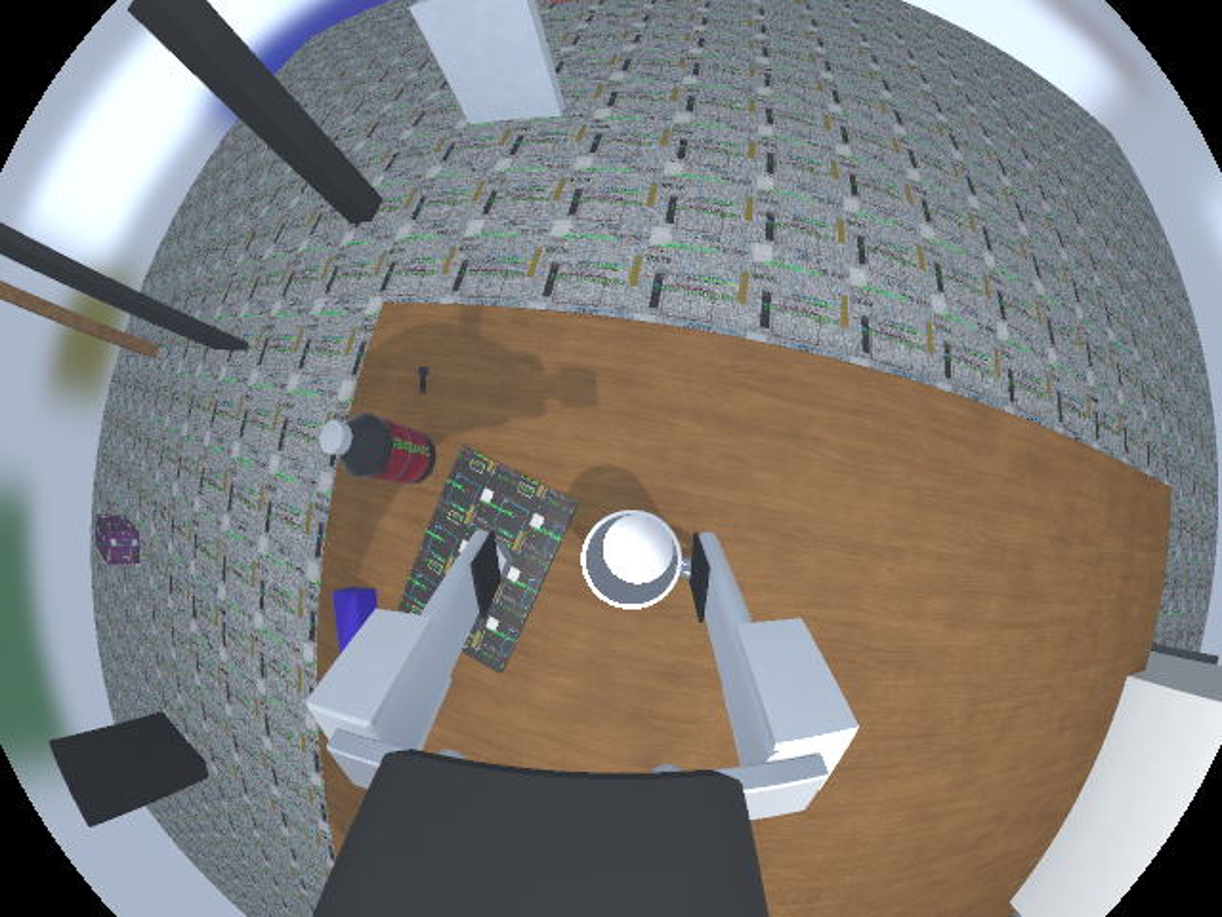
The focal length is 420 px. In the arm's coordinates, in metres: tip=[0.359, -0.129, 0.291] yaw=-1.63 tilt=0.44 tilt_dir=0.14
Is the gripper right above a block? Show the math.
Block: pixel (352, 612)
Going straight down, the gripper lands at: (636, 529)
Error right in the image ≈ -0.321 m
Error up in the image ≈ -0.108 m
Image right, in the arm's axes = (cos(yaw), sin(yaw)) = (cos(-1.63), sin(-1.63)) = (-0.059, -0.998)
Image up, in the arm's axes = (-sin(yaw), cos(yaw)) = (0.998, -0.059)
Move = error right * image right + error up * image up = -0.321 * (-0.059, -0.998) + (-0.108) * (0.998, -0.059) = (-0.089, 0.327) m
New position = tip + move = (0.359, -0.129) + (-0.089, 0.327) = (0.270, 0.198) m
Distance to move = sqrt((-0.089)^2 + 0.327^2) = 0.339 m
Lined up (within 0.02 m)? 0.339 >= 0.02, so no
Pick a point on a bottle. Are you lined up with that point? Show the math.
Bottle: pixel (379, 449)
Going straight down, the gripper lands at: (636, 529)
Error right in the image ≈ -0.229 m
Error up in the image ≈ 0.069 m
Image right, in the arm's axes = (cos(yaw), sin(yaw)) = (cos(-1.63), sin(-1.63)) = (-0.059, -0.998)
Image up, in the arm's axes = (-sin(yaw), cos(yaw)) = (0.998, -0.059)
Move = error right * image right + error up * image up = -0.229 * (-0.059, -0.998) + 0.069 * (0.998, -0.059) = (0.082, 0.224) m
New position = tip + move = (0.359, -0.129) + (0.082, 0.224) = (0.441, 0.095) m
Distance to move = sqrt(0.082^2 + 0.224^2) = 0.239 m
Lined up (within 0.02 m)? 0.239 >= 0.02, so no
